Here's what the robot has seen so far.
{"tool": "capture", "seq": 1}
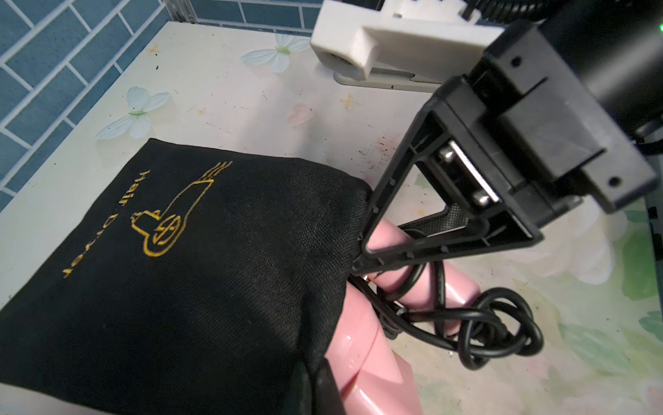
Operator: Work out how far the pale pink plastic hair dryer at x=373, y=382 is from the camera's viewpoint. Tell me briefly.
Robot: 0.093 meters.
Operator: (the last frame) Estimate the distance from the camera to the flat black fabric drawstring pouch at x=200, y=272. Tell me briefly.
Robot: Roughly 0.115 meters from the viewpoint.
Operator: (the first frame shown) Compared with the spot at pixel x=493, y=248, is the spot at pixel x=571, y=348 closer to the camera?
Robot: no
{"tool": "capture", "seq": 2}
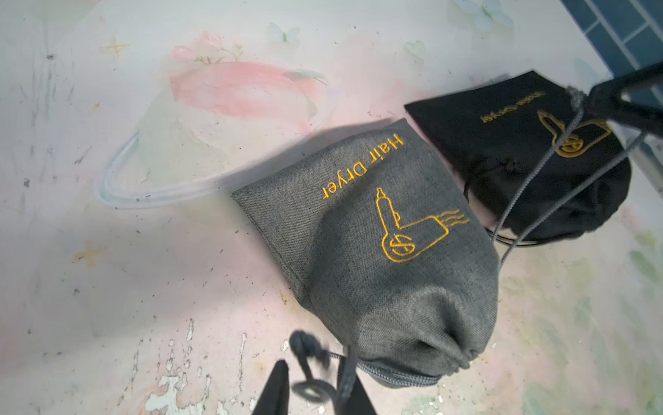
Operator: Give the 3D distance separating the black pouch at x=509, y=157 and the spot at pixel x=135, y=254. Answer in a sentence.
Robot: I get 0.365 meters.
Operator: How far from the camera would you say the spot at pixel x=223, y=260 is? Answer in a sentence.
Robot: I'd estimate 0.229 meters.
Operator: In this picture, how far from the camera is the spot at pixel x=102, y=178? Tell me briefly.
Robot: 0.223 meters.
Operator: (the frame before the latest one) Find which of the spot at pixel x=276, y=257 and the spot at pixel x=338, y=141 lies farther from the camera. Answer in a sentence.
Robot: The spot at pixel x=338, y=141 is more distant.
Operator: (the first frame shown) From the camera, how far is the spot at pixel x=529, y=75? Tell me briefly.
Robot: Maybe 0.084 meters.
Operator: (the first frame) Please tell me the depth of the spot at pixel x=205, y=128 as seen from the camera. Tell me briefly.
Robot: Close to 0.342 meters.
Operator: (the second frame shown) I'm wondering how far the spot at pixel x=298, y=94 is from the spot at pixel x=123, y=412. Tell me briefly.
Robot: Straight line: 0.327 meters.
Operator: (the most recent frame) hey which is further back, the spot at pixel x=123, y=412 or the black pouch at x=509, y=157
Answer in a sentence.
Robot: My answer is the black pouch at x=509, y=157.
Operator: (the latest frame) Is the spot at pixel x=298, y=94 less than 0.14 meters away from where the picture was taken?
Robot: no
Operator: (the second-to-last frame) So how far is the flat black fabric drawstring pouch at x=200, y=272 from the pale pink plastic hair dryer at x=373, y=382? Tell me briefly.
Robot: Roughly 0.086 meters.
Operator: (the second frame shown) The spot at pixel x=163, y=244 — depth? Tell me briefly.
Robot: Maybe 0.219 meters.
